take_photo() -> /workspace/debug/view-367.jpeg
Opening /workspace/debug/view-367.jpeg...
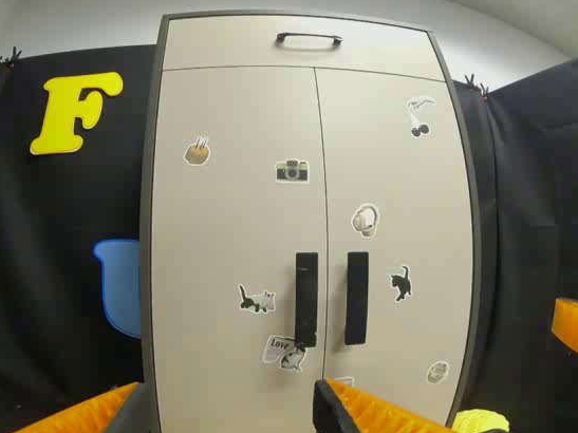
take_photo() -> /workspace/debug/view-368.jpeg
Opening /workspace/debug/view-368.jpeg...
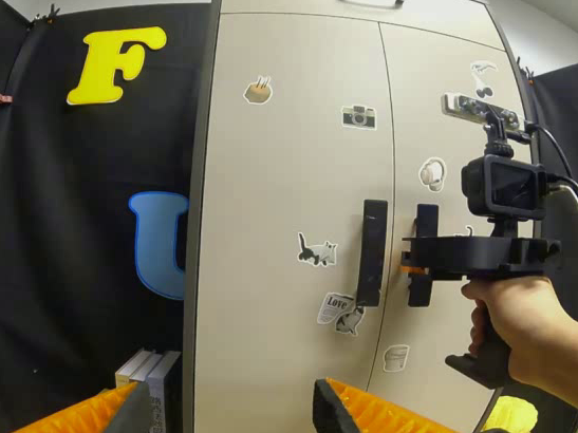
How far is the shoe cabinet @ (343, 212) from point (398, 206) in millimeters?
80
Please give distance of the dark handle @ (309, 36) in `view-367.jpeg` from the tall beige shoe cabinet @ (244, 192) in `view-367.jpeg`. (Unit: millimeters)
361
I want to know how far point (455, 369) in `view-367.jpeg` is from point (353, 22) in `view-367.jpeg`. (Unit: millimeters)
748
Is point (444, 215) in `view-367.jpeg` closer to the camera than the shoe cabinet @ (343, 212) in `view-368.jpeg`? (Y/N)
N
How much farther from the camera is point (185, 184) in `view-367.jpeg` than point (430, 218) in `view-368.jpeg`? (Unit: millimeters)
68
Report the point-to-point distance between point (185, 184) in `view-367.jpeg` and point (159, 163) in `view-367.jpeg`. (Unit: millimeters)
57
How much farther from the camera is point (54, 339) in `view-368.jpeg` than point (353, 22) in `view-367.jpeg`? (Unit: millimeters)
191
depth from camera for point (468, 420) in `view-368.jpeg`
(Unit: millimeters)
436
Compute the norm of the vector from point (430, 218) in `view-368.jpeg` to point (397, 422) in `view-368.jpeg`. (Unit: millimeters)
348
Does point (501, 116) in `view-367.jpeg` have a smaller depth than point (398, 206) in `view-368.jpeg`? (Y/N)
N
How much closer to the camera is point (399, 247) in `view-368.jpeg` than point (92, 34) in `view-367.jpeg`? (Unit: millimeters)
485
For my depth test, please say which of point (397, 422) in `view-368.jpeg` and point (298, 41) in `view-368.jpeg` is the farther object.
point (298, 41) in `view-368.jpeg`
